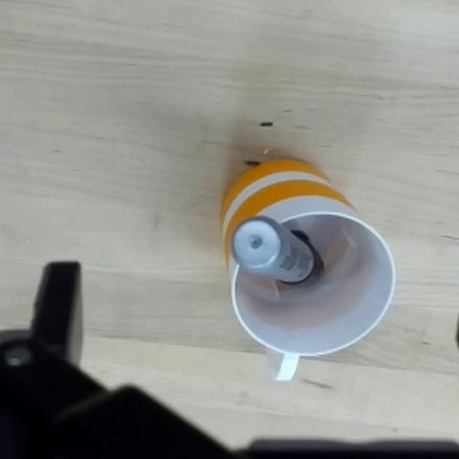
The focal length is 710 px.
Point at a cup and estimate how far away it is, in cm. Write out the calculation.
Location: (330, 318)
Edge pixels: (239, 174), (353, 343)
Size in the image = sqrt((353 - 239)^2 + (343 - 174)^2) = 204 px
Actual size ≈ 10.3 cm
Depth = focal length * actual size / size in the image = 710 * 10.3 / 204 = 35.8 cm
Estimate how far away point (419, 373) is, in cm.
42.8
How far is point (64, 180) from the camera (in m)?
0.379
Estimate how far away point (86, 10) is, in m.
0.346
